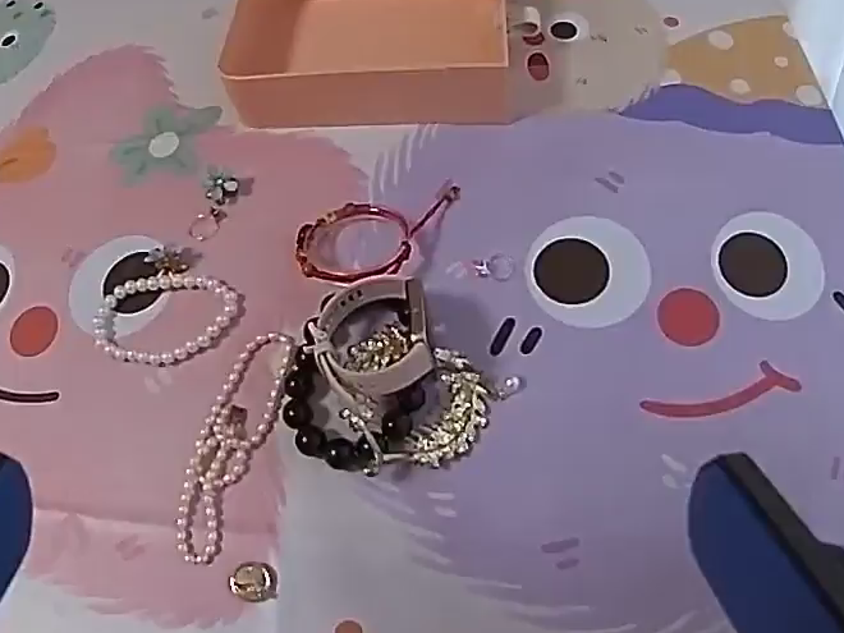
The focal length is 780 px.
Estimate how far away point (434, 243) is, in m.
0.42
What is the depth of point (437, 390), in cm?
37.2
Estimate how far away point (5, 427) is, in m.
0.40
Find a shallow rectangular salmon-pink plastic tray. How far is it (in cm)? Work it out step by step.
Pixel: (354, 32)
Opposite edges: (227, 37), (505, 28)
Apparent size = √((505 − 227)² + (37 − 28)²) = 278 px
Physical size ≈ 18.5 cm
Distance = focal length × physical size ÷ apparent size = 780 × 18.5 ÷ 278 = 51.9 cm
